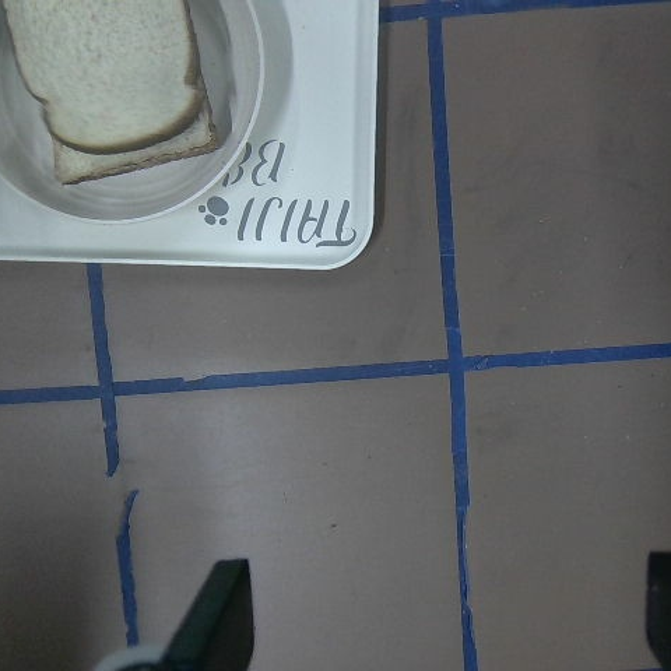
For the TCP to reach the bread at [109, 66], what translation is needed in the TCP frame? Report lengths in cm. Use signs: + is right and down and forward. -18.8, -19.5, 25.8
